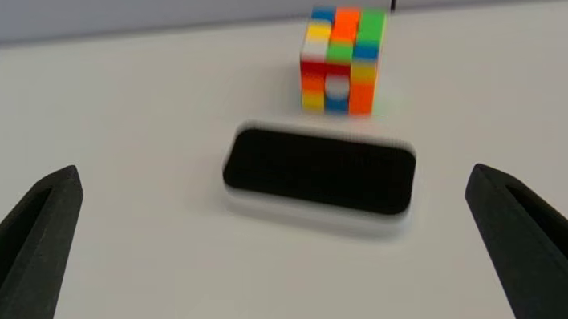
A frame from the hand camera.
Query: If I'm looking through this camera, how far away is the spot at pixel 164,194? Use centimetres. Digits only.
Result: 38.9
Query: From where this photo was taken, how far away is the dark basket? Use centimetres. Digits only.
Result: not in the image
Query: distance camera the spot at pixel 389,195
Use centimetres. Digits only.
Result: 34.2
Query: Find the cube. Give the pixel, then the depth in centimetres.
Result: 342,59, 38.3 centimeters
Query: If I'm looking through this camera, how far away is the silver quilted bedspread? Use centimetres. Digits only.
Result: not in view
